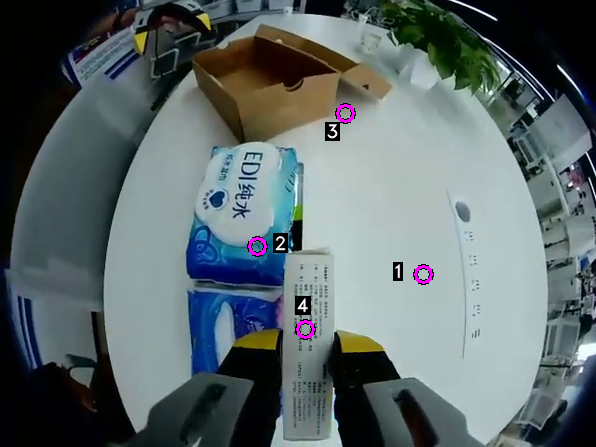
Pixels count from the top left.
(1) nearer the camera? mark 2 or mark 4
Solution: mark 4
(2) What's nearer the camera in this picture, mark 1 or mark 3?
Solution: mark 1
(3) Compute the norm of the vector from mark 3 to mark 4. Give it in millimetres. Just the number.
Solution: 342
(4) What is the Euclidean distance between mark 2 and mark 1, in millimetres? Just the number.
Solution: 209
